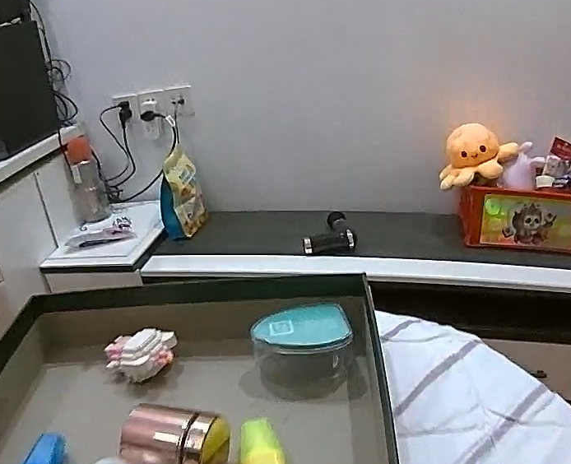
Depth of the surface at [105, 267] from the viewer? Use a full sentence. In this image, the depth of the surface at [105, 267] is roughly 1.21 m.
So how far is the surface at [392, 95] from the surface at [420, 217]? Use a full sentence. As the crow flies, the surface at [392, 95] to the surface at [420, 217] is 0.34 m.
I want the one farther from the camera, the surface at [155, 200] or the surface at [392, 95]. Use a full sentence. Measured from the camera, the farther of the surface at [155, 200] and the surface at [392, 95] is the surface at [155, 200].
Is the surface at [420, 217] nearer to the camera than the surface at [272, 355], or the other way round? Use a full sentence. Between the surface at [420, 217] and the surface at [272, 355], the nearer to the camera turns out to be the surface at [272, 355].
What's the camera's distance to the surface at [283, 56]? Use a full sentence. The camera is separated from the surface at [283, 56] by 1.31 m.
